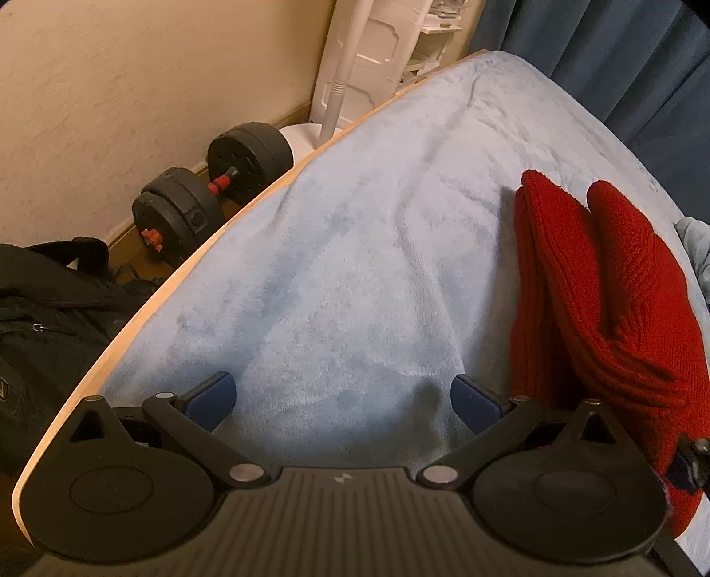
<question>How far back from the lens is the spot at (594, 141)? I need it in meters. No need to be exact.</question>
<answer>Looks like 0.65 m.</answer>
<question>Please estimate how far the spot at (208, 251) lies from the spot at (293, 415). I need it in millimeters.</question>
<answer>I get 108 mm.</answer>
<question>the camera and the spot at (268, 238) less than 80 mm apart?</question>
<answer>No.</answer>
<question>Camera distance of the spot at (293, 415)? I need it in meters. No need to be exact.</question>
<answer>0.15 m.</answer>
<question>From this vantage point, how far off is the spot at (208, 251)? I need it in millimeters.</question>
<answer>Somewhere near 186 mm.</answer>
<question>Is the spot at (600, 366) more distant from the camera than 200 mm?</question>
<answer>No.</answer>
